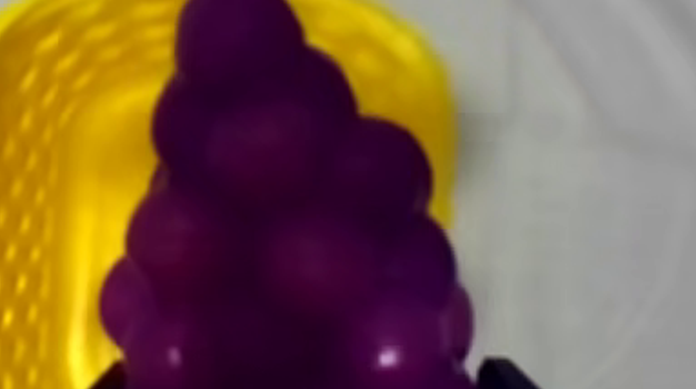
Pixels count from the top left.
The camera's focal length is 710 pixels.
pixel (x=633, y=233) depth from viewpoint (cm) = 37
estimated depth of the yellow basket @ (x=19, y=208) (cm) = 26
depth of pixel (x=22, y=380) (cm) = 26
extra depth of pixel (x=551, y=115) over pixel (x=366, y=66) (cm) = 10
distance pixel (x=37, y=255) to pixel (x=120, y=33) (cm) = 10
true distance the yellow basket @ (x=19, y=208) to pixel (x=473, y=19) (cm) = 24
